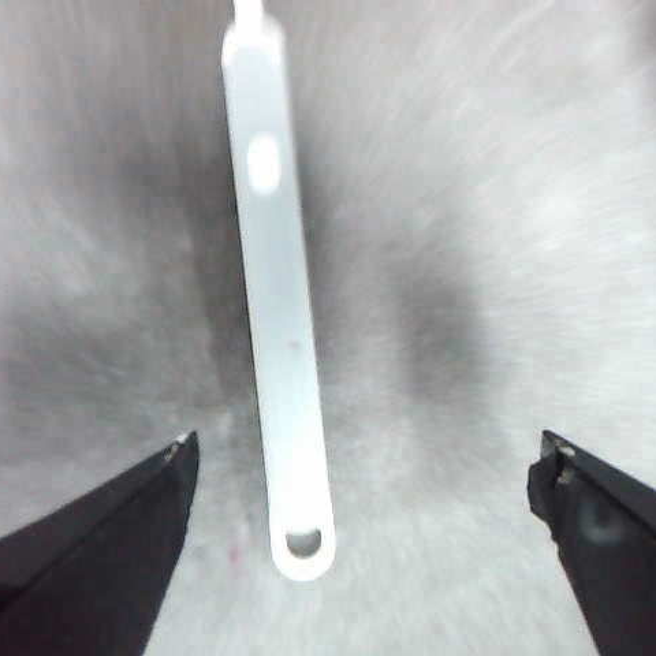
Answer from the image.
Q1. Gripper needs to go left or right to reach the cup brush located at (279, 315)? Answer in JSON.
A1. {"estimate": "left"}

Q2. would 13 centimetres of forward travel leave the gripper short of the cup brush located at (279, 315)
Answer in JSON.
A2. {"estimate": false}

